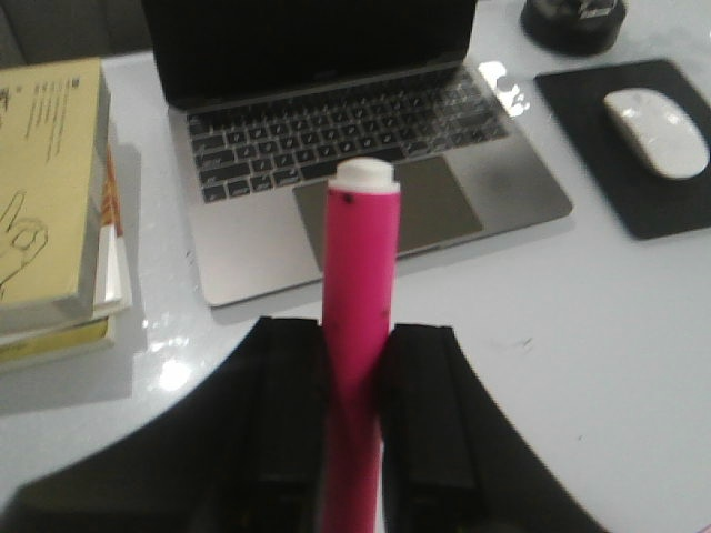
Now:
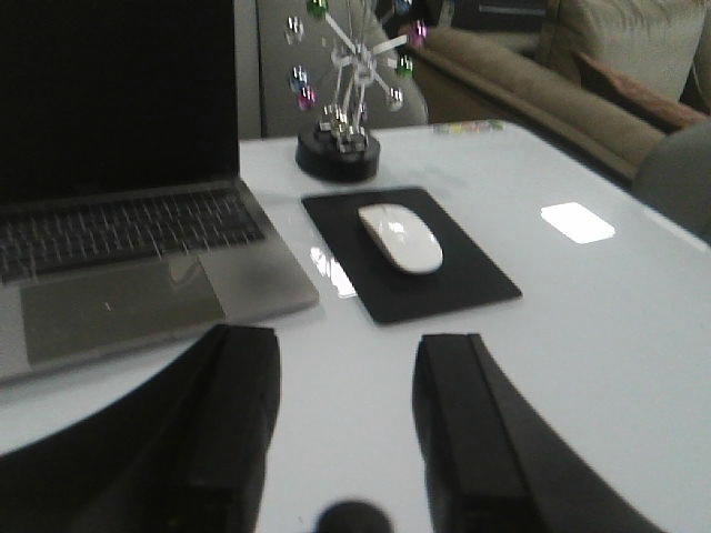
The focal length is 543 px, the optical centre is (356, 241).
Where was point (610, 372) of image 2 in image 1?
out of view
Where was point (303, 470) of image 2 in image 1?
[580, 391]
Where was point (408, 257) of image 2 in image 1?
[667, 158]
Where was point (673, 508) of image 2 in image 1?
out of view
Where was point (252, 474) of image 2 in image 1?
on the gripper
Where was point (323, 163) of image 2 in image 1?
[555, 30]
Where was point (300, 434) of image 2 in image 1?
[572, 355]
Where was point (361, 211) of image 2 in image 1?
[608, 99]
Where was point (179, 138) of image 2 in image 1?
[414, 14]
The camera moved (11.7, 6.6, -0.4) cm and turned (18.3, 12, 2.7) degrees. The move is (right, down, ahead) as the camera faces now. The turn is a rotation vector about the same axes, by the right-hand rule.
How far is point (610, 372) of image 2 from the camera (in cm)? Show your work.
In image 1: out of view, so can't triangulate
Estimated depth ~ 47.1 cm
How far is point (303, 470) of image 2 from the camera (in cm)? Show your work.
In image 1: (580, 391)
Lens distortion: small
Without the rotation = (580, 391) rotated by (-18.3, -12, -2.7) degrees = (489, 575)
Disparity in x = 489 - 303 = 186 px
Pixels from centre = 489 - 356 = 133 px
Depth = (focal length * move right - pixels from centre * move ahead) / disparity = (543 * 11.7 - 133 * (-0.4)) / 186 = (6353.1 - (-53.2)) / 186 = 6406.3 / 186 = 34.4 cm
